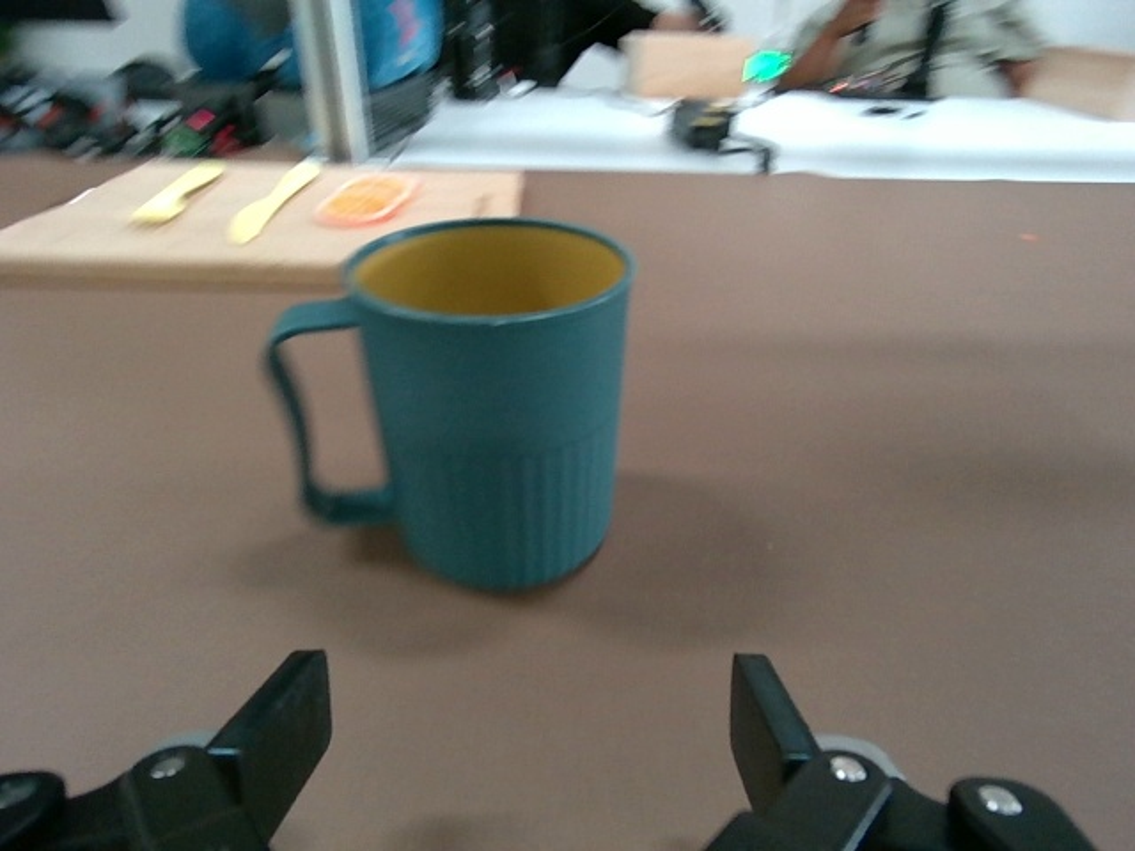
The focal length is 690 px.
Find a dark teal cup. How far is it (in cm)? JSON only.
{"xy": [490, 320], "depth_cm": 17.0}
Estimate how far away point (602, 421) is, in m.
0.204
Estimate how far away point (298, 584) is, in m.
0.220
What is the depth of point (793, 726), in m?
0.120
